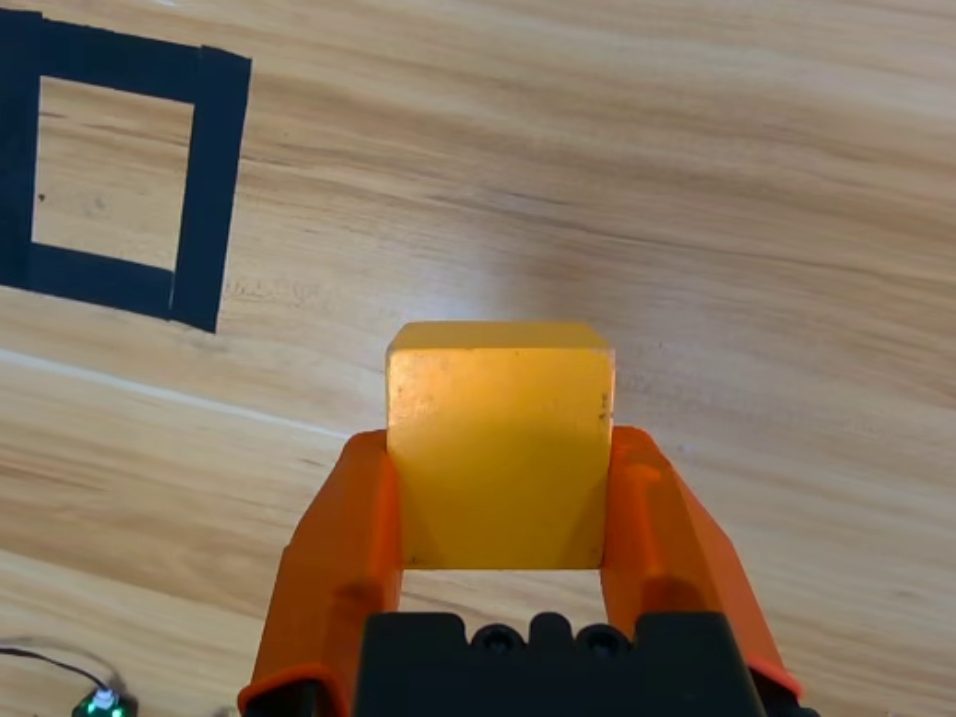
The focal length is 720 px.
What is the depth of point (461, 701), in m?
0.073
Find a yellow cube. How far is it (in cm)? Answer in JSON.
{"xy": [498, 441], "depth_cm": 13.1}
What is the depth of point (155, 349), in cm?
29.0
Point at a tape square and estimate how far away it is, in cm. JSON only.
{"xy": [115, 164], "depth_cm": 27.4}
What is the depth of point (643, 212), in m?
0.254
